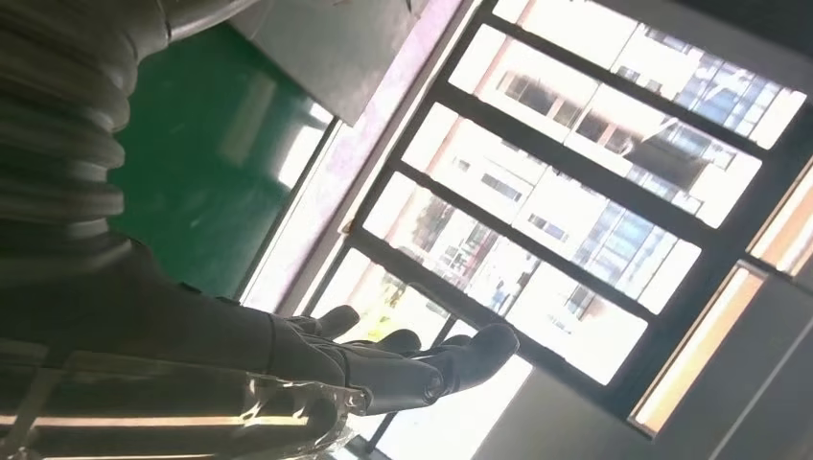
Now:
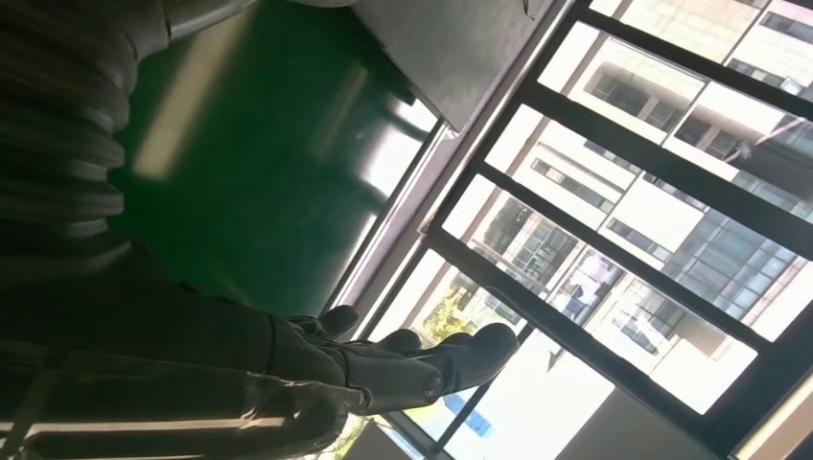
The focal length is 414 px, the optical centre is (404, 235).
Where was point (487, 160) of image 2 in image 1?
[404, 158]
